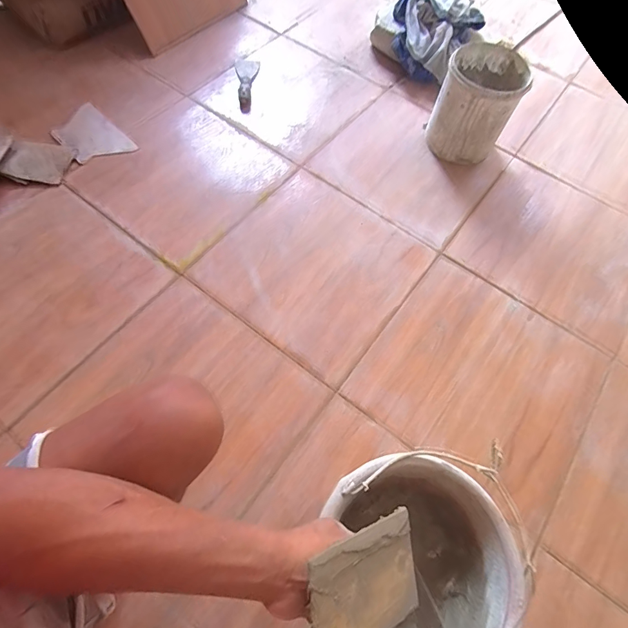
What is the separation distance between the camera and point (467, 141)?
859mm

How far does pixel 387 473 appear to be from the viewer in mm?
480

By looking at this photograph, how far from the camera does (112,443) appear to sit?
0.316 metres

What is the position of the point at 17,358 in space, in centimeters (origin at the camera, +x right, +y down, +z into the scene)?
(-52.0, 7.9, 65.4)

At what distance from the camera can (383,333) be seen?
72.6 cm

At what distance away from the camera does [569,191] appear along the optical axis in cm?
89.7

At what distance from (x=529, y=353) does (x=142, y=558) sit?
2.332ft

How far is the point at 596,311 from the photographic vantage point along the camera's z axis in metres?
0.760

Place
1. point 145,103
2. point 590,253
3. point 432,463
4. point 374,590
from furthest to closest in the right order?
point 145,103 → point 590,253 → point 432,463 → point 374,590

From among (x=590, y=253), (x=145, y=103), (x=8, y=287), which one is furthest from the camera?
(x=145, y=103)

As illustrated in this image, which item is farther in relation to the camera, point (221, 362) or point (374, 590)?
point (221, 362)

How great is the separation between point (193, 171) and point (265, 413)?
22.90 inches

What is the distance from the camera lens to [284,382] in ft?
2.210

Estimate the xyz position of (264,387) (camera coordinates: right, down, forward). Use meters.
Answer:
(-0.088, 0.131, 0.667)

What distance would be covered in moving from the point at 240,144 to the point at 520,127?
71.9 cm

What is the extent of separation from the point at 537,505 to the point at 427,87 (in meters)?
1.001

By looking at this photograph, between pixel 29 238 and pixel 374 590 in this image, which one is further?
pixel 29 238

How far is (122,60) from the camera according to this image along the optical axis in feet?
3.264

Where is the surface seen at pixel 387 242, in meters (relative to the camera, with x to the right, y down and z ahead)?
(0.161, -0.155, 0.812)

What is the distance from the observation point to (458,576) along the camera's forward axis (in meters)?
0.519

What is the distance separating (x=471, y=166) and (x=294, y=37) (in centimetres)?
67.6

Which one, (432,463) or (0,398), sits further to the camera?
(0,398)

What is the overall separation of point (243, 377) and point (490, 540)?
44.0cm
